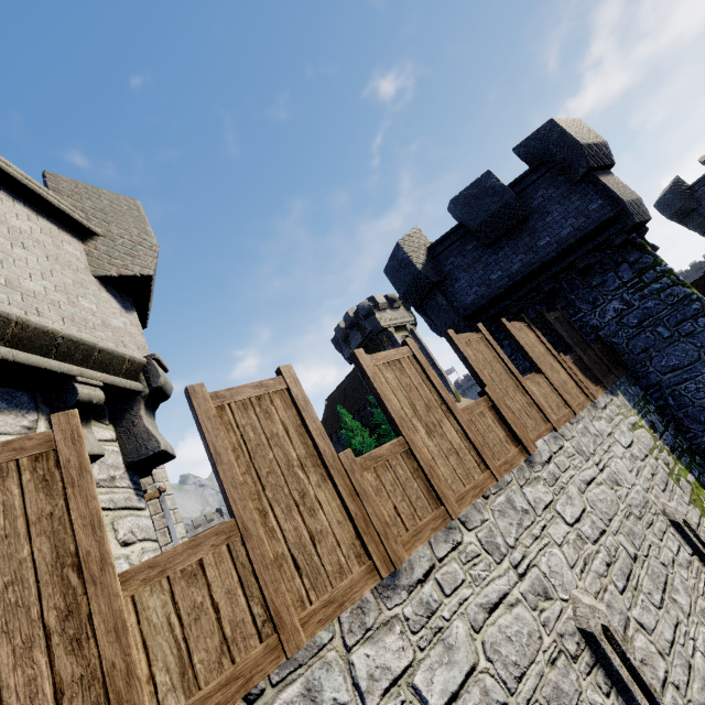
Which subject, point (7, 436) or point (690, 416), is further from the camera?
point (690, 416)

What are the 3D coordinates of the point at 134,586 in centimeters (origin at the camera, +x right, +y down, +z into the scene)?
(-140, 151, 227)

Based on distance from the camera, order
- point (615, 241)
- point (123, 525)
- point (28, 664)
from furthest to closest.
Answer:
point (615, 241) → point (123, 525) → point (28, 664)

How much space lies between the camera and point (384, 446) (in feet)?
12.7

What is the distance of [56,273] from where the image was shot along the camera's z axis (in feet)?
13.9

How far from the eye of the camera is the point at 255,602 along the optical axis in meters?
2.54

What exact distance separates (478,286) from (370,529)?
8.66 metres

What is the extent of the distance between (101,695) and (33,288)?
12.3ft

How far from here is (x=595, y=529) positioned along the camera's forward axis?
190 inches

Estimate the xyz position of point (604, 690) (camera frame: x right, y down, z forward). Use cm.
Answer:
(249, 334, 349)

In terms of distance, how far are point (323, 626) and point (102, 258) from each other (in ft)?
17.8

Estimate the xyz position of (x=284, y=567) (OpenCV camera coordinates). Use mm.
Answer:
(-529, 1681, 2752)

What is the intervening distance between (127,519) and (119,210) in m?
4.75

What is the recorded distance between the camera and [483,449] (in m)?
4.57

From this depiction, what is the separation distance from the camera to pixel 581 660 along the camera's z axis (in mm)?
3557

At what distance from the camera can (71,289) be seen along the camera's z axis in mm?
4312

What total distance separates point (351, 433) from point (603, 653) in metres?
29.3

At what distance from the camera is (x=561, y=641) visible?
3.57 meters

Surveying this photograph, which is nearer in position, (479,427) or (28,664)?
(28,664)

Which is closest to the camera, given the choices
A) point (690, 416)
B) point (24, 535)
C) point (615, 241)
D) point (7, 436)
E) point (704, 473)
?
point (24, 535)

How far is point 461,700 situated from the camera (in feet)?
9.27

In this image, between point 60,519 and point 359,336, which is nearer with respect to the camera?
point 60,519

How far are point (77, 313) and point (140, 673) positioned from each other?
12.3 ft
